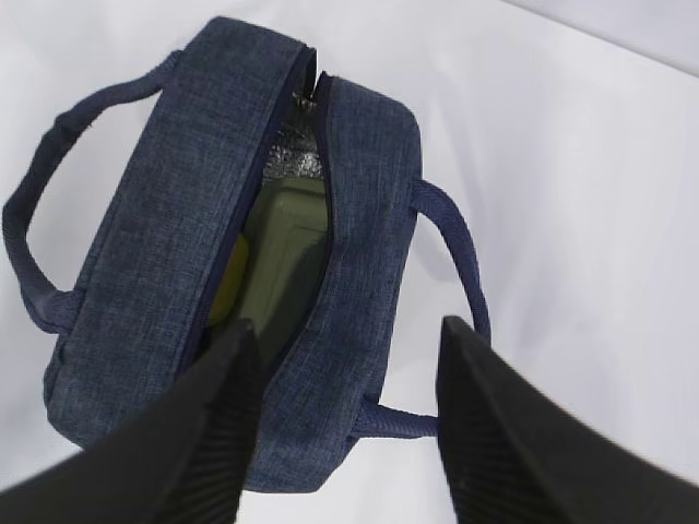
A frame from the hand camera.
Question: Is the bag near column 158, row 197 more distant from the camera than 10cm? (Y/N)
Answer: Y

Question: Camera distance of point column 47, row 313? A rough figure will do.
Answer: 23cm

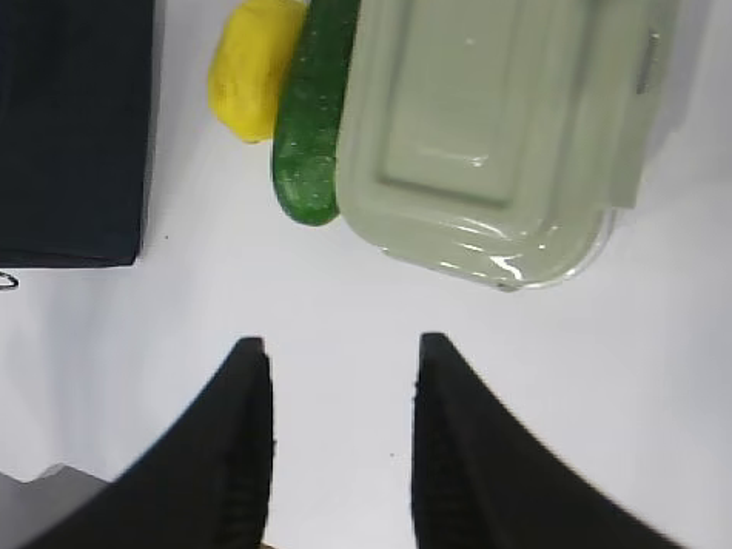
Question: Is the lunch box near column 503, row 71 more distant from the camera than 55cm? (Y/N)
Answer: N

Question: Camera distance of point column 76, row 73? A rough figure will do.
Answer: 38cm

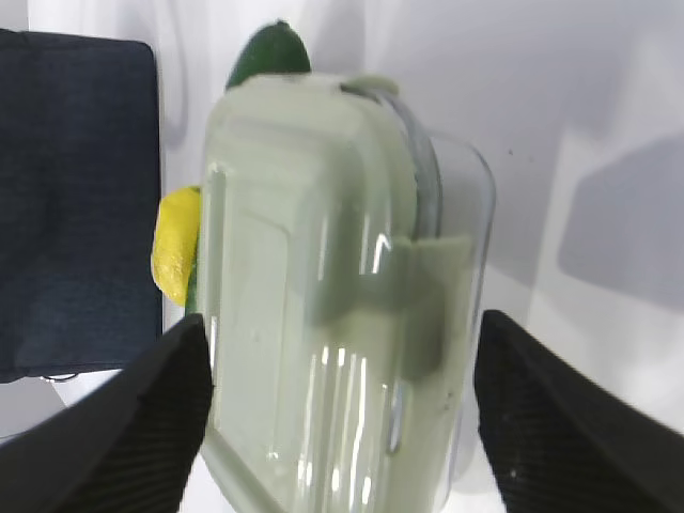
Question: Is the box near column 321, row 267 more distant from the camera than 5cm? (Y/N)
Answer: Y

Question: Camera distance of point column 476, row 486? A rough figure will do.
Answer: 17cm

